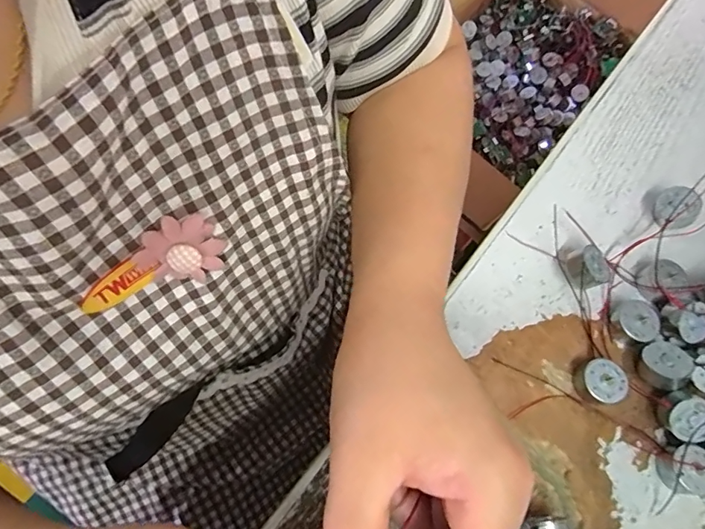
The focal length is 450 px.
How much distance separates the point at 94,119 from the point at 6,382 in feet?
0.372

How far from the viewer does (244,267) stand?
0.227m

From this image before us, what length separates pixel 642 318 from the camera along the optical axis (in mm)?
253

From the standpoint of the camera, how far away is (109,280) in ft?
0.623

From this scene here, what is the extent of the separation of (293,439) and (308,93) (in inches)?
13.31

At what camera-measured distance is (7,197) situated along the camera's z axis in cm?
14.0

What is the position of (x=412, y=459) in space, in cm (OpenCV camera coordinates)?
(2.0, 6.4, 14.9)

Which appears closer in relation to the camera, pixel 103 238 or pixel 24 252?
pixel 24 252

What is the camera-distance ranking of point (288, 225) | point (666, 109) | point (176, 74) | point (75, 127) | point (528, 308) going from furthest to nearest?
point (666, 109) > point (528, 308) > point (288, 225) > point (176, 74) > point (75, 127)

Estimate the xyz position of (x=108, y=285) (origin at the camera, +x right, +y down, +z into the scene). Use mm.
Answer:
(-103, 9, 191)

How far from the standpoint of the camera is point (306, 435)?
42.9 cm

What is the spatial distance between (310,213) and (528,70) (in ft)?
1.974

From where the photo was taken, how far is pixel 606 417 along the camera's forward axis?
245 mm

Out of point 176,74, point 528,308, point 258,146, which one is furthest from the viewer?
point 528,308

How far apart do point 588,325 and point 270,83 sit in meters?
0.220

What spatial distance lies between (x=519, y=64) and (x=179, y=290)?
670 mm

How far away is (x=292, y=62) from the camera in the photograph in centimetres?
18.1

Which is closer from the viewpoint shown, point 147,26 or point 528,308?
point 147,26

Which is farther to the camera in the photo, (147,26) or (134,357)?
(134,357)

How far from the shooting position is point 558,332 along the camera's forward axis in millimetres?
264

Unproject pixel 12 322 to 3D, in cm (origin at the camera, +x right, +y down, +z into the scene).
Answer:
(-13.3, 2.2, 17.5)

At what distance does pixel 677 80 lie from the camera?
0.336 meters

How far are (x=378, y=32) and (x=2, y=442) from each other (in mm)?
259
